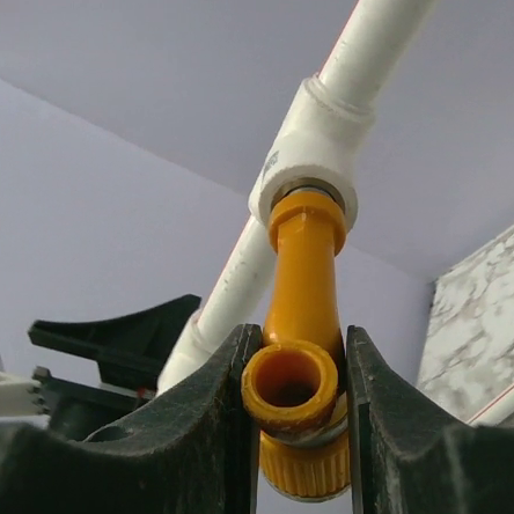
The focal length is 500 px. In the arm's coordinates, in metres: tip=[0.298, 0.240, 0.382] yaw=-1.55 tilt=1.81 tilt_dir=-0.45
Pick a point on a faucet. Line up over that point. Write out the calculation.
Faucet: at (305, 278)
Going straight down, the gripper lands: right of the image
Error right in the image ≈ 0.017 m, after correcting for the viewing angle (in raw pixels, the point is left of the landing spot)
Error up in the image ≈ 0.000 m
Image right, in the arm's axes = (cos(yaw), sin(yaw)) = (cos(-1.55), sin(-1.55)) = (0.021, -1.000)
Image up, in the arm's axes = (-sin(yaw), cos(yaw)) = (1.000, 0.021)
Move = error right * image right + error up * image up = 0.017 * (0.021, -1.000) + 0.000 * (1.000, 0.021) = (0.000, -0.017) m
Target = tip + move = (0.298, 0.240) + (0.000, -0.017) = (0.298, 0.223) m
Distance to move = sqrt(0.000^2 + (-0.017)^2) = 0.017 m
Already lined up (within 0.02 m)? 0.017 < 0.02, so yes
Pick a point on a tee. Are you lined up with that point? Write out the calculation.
Tee: at (313, 134)
Going straight down, the gripper lands: right of the image
Error right in the image ≈ 0.048 m, after correcting for the viewing angle (in raw pixels, the point is left of the landing spot)
Error up in the image ≈ 0.059 m
Image right, in the arm's axes = (cos(yaw), sin(yaw)) = (cos(-1.55), sin(-1.55)) = (0.021, -1.000)
Image up, in the arm's axes = (-sin(yaw), cos(yaw)) = (1.000, 0.021)
Move = error right * image right + error up * image up = 0.048 * (0.021, -1.000) + 0.059 * (1.000, 0.021) = (0.060, -0.047) m
Target = tip + move = (0.298, 0.240) + (0.060, -0.047) = (0.358, 0.193) m
Distance to move = sqrt(0.060^2 + (-0.047)^2) = 0.076 m
Lined up (within 0.02 m)? 0.076 >= 0.02, so no
